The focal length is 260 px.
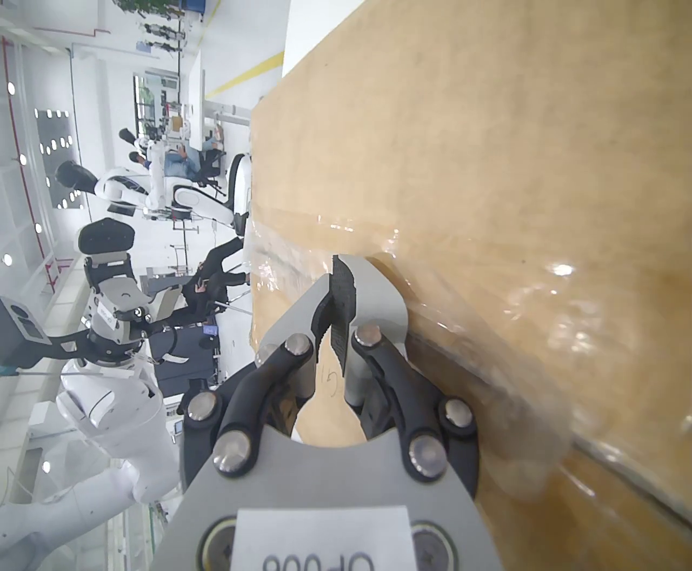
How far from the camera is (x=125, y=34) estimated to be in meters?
4.548

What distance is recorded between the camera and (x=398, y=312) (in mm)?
95

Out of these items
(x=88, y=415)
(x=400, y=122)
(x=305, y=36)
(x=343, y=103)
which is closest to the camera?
(x=400, y=122)

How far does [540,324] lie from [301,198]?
138 millimetres

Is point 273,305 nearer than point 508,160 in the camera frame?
No

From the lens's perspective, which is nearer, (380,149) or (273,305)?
(380,149)

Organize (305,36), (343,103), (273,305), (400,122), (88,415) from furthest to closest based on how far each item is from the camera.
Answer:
(305,36) → (88,415) → (273,305) → (343,103) → (400,122)

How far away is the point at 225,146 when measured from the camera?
3.895 meters

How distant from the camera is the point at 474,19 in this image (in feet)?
0.205

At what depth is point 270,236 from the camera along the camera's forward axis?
21.0cm

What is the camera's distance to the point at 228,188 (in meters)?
2.223

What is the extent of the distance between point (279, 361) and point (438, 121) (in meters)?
0.090

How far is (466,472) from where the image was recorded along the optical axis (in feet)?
0.187

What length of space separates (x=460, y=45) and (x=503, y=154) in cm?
3.5

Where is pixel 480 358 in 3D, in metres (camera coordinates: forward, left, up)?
(0.078, -0.045, -0.026)

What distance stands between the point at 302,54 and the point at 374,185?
1.780 ft

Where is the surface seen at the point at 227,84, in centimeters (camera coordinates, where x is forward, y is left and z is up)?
(344.2, 151.4, 263.9)

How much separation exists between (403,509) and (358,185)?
0.360 ft

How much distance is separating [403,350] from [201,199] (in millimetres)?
2341

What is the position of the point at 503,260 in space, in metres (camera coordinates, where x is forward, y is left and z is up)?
(0.068, -0.045, 0.004)

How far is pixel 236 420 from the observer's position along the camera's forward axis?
0.205 feet

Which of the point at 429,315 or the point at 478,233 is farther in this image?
the point at 429,315

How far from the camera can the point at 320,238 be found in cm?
14.8
